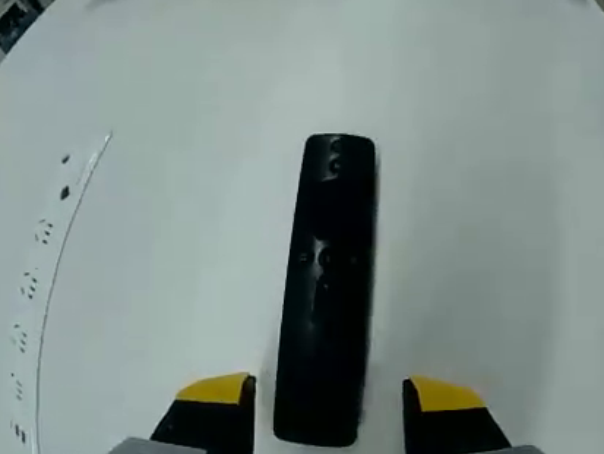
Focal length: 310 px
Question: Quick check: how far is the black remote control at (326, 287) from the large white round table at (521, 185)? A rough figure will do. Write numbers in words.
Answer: One hundred thirty-five millimetres

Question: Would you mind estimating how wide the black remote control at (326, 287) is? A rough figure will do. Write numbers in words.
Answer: Thirty-seven millimetres

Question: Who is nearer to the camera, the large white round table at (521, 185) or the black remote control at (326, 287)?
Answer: The black remote control

